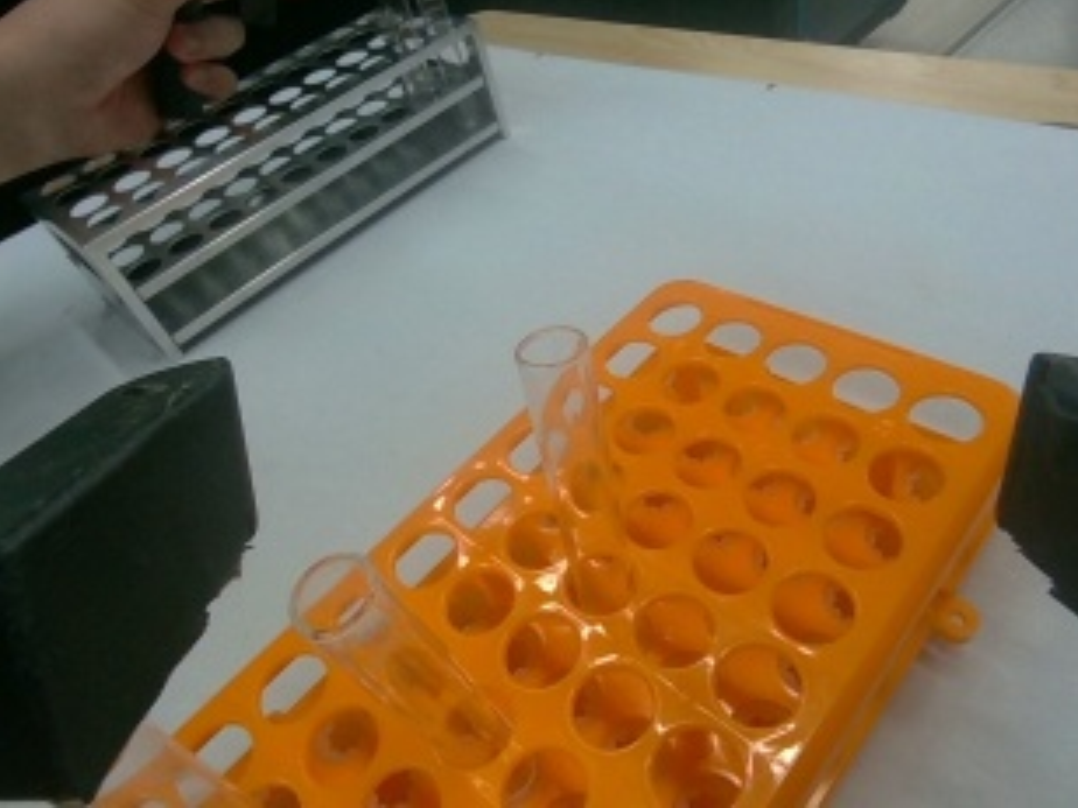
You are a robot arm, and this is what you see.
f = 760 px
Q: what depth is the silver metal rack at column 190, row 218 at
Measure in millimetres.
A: about 377mm
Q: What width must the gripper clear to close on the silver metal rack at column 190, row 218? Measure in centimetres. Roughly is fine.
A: about 10cm
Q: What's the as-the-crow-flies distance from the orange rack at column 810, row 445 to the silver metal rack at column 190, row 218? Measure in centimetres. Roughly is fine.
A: about 32cm
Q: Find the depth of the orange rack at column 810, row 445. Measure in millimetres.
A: about 209mm
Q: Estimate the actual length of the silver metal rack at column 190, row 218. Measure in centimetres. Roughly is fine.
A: about 24cm
